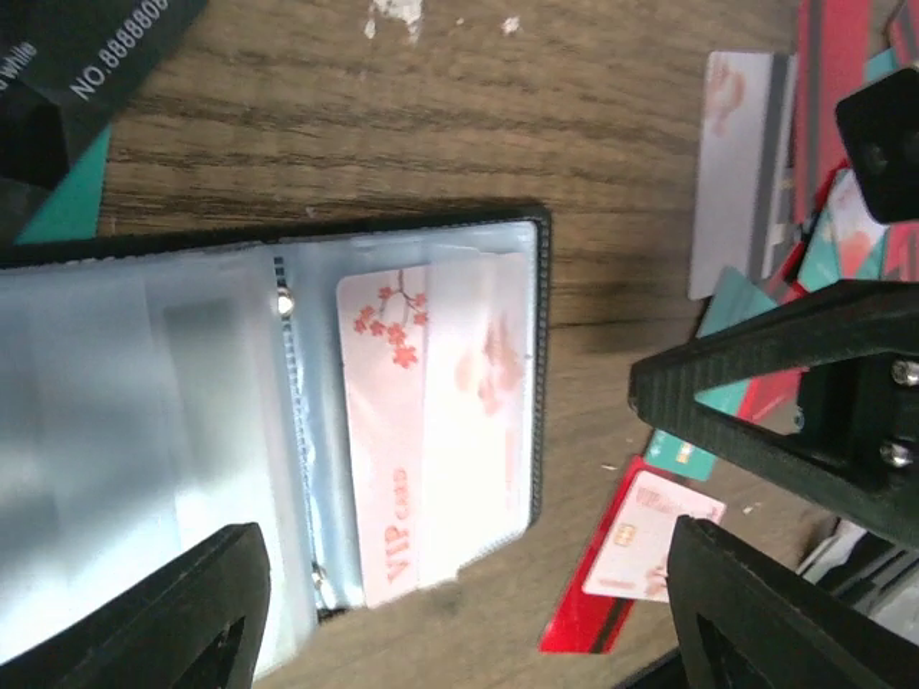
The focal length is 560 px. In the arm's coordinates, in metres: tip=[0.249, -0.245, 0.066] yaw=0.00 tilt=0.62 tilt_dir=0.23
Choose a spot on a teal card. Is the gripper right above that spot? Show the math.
Teal card: at (68, 216)
Going straight down, the gripper lands at: (359, 455)
Offset right in the image ≈ -0.046 m
Offset up in the image ≈ 0.056 m
Image right, in the arm's axes = (cos(yaw), sin(yaw)) = (cos(0.00), sin(0.00)) = (1.000, 0.000)
Image up, in the arm's axes = (-sin(yaw), cos(yaw)) = (0.000, 1.000)
Move = offset right × image right + offset up × image up = -0.046 × (1.000, 0.000) + 0.056 × (0.000, 1.000) = (-0.046, 0.056) m
Goal = tip + move = (0.249, -0.245) + (-0.046, 0.056) = (0.203, -0.189) m
Length of the move = √((-0.046)² + 0.056²) = 0.072 m
Lined up (within 0.02 m)? 0.072 ≥ 0.02, so no
